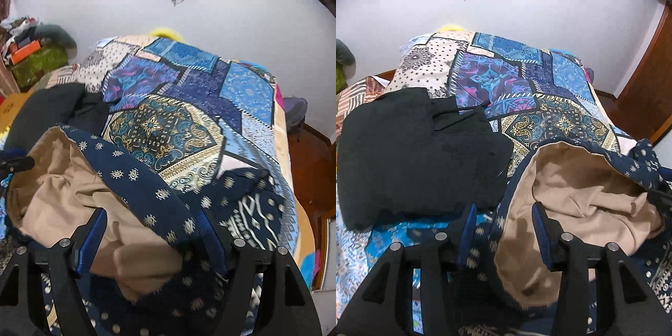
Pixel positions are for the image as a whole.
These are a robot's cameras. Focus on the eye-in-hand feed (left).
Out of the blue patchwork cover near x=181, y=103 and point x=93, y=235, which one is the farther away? The blue patchwork cover near x=181, y=103
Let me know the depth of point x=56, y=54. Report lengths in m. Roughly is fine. 0.92m
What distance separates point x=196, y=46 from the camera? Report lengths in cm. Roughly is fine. 97cm
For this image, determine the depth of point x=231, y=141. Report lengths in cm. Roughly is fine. 24cm
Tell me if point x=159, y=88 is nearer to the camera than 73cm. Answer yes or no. Yes
